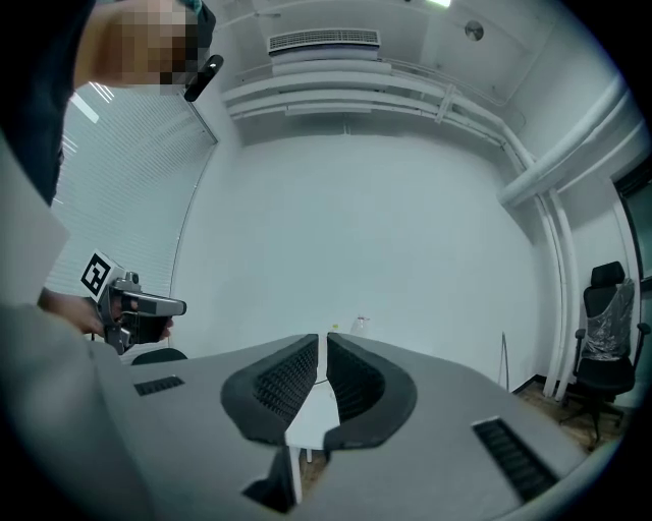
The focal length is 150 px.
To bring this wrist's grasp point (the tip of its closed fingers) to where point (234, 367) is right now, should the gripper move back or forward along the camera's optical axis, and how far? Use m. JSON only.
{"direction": "back", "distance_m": 0.054}

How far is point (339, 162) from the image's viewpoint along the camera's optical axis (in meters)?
1.189

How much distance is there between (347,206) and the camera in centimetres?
108.4

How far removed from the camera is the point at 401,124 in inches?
51.37

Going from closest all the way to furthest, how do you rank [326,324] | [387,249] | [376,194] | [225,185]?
1. [326,324]
2. [387,249]
3. [376,194]
4. [225,185]

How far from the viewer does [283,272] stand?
99.1 cm

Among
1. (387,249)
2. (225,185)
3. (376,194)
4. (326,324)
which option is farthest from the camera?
(225,185)

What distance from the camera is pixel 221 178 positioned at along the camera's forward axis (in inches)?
45.18

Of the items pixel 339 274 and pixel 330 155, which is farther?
pixel 330 155

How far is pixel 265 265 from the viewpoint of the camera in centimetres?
100.9

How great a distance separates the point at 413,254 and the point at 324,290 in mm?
648

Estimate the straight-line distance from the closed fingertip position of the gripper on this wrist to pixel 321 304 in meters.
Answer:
0.858

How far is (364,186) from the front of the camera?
43.99 inches

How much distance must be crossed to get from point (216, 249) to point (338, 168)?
1.188 meters

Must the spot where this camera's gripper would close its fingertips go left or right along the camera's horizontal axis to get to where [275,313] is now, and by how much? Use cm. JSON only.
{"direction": "left", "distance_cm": 31.5}

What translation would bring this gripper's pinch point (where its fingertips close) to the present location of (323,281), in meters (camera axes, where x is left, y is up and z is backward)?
(0.010, -0.092, -0.859)

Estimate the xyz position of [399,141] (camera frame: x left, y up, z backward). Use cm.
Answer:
(-73.5, 116.5, -123.3)

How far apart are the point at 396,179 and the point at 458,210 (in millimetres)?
600

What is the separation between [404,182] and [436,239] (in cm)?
52.9

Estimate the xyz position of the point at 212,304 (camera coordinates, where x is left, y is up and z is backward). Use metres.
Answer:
(0.823, -0.336, -0.943)

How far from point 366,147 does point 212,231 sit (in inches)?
61.19

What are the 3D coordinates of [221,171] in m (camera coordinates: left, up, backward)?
(0.951, 0.793, -1.132)

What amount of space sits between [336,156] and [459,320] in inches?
64.18

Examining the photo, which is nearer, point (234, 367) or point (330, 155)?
point (234, 367)

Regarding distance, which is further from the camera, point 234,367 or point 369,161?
point 369,161

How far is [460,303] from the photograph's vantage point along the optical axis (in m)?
0.870

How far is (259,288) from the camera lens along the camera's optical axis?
97.0 cm
